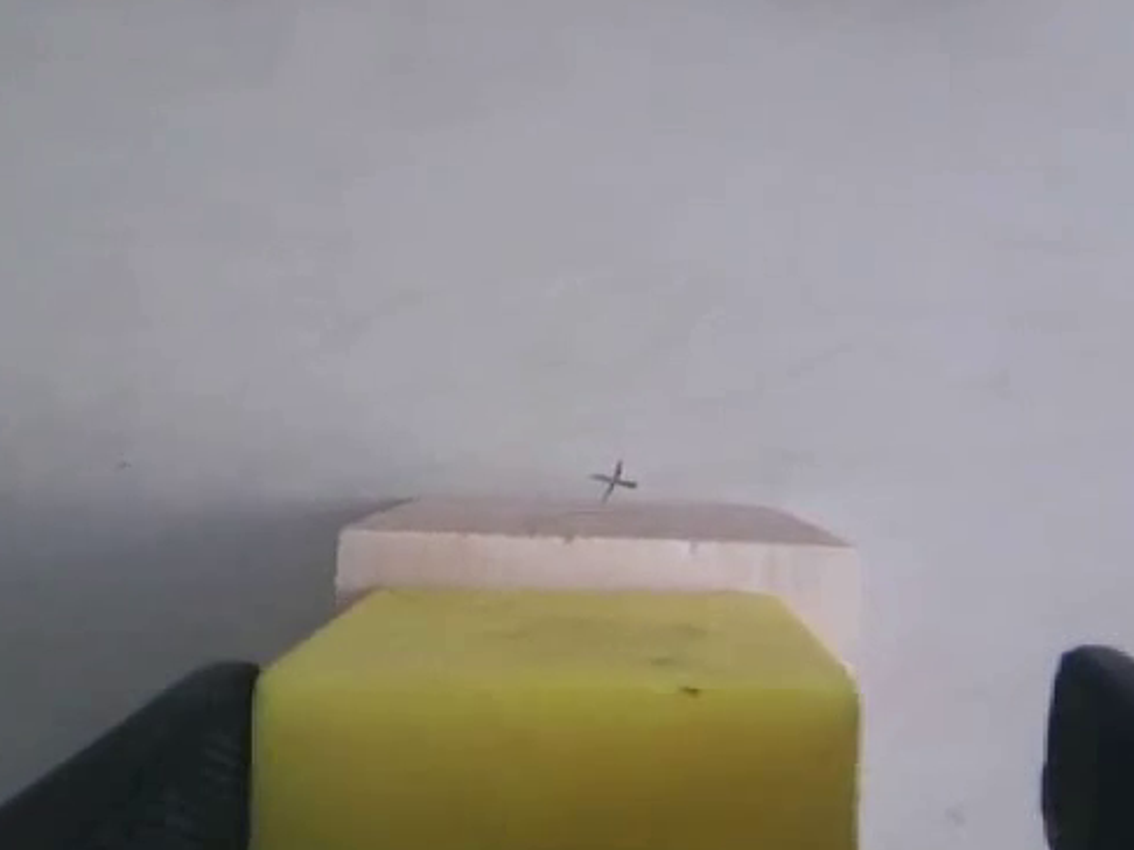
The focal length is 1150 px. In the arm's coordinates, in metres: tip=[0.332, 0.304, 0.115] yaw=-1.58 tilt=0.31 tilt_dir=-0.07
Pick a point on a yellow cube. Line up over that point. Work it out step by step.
Yellow cube: pixel (544, 809)
Where the gripper would land: (661, 743)
Error right in the image ≈ -0.011 m
Error up in the image ≈ -0.001 m
Image right, in the arm's axes = (cos(yaw), sin(yaw)) = (cos(-1.58), sin(-1.58)) = (-0.009, -1.000)
Image up, in the arm's axes = (-sin(yaw), cos(yaw)) = (1.000, -0.009)
Move = error right × image right + error up × image up = -0.011 × (-0.009, -1.000) + (-0.001) × (1.000, -0.009) = (-0.001, 0.011) m
Goal = tip + move = (0.332, 0.304) + (-0.001, 0.011) = (0.331, 0.315) m
Distance to move = √((-0.001)² + 0.011²) = 0.011 m
Lined up already (within 0.02 m)? 0.011 < 0.02, so yes
